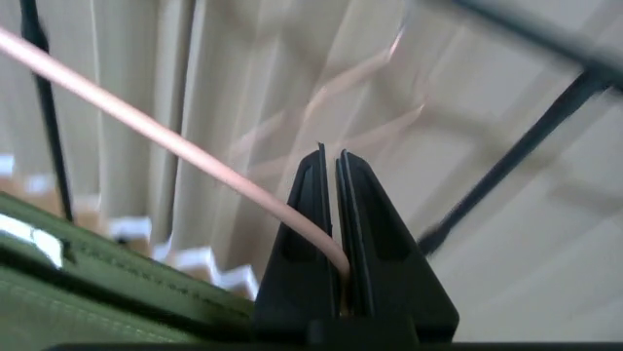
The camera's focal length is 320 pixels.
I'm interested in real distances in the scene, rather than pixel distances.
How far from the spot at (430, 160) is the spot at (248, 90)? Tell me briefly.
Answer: About 458 millimetres, straight-line.
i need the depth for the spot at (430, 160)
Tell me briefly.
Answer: Maybe 749 millimetres.
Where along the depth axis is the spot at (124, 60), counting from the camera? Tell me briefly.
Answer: The depth is 678 millimetres.
